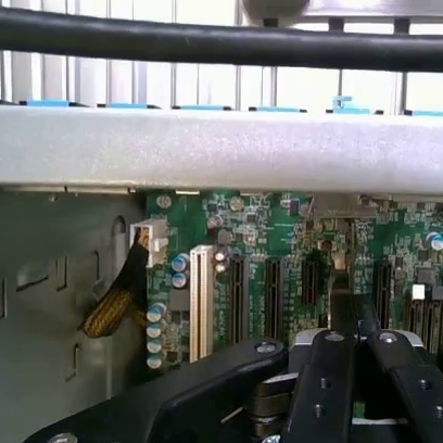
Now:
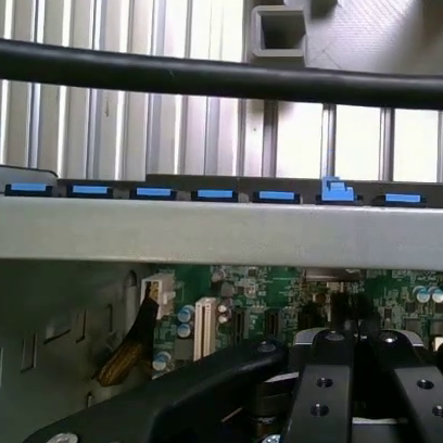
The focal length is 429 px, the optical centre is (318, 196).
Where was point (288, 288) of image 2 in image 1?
[290, 235]
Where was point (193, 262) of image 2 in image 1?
[174, 185]
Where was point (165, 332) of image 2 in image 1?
[159, 282]
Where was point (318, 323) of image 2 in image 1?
[324, 271]
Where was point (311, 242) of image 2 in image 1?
[322, 160]
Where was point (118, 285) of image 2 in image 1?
[105, 230]
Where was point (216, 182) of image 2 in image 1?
hidden
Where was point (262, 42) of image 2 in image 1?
out of view
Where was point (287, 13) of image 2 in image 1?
out of view
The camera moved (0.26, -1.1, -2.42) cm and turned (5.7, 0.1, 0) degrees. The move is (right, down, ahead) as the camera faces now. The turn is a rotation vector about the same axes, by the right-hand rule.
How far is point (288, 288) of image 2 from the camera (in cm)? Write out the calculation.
Match in image 1: (290, 235)
Lens distortion: small
Corrected for the turn = (290, 235) rotated by (-5.7, -0.1, 0) degrees = (289, 279)
Shift in y = 279 - 288 = -9 px, too small to triangulate
Depth by eye ≈ 26.6 cm
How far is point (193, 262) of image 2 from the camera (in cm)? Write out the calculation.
Match in image 1: (174, 185)
Lens distortion: small
Corrected for the turn = (174, 185) rotated by (-5.7, -0.1, 0) degrees = (173, 228)
Shift in y = 228 - 262 = -34 px
Pixels from centre = 228 - 196 = 32 px
Depth = (focal length × move down - pixels from centre × move ahead) / shift = (429 × (-1.1) - 32 × (-2.42)) / (-34) = (-471.9 - (-77.44)) / (-34) = -394.46 / (-34) = 11.6 cm
